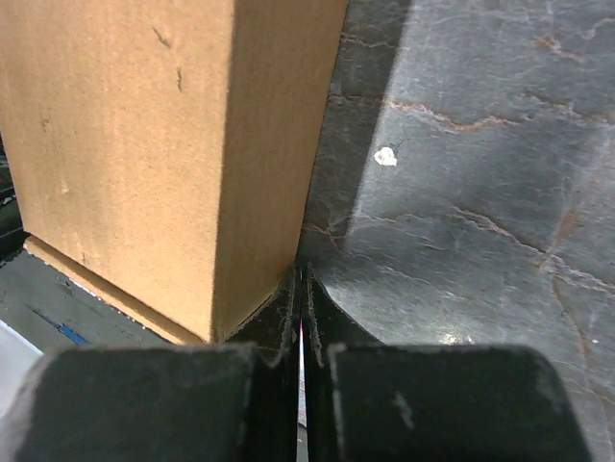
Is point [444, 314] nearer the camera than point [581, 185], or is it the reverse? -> It looks like point [581, 185] is nearer.
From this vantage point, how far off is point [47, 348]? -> Around 0.32 m.
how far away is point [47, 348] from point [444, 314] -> About 0.34 m, straight-line.
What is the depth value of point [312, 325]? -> Point [312, 325] sits about 0.09 m away.
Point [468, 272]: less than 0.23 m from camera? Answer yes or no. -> yes
